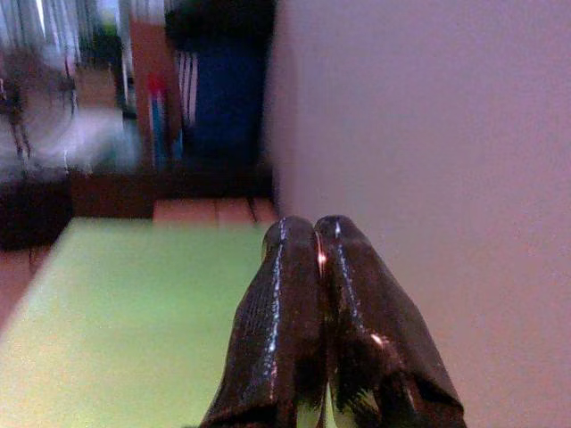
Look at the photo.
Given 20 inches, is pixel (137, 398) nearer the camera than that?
yes
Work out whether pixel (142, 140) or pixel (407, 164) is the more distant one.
pixel (142, 140)
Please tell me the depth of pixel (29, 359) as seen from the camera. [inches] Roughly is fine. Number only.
14
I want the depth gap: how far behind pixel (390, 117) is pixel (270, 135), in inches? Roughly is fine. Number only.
23
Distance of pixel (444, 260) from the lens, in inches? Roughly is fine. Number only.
13
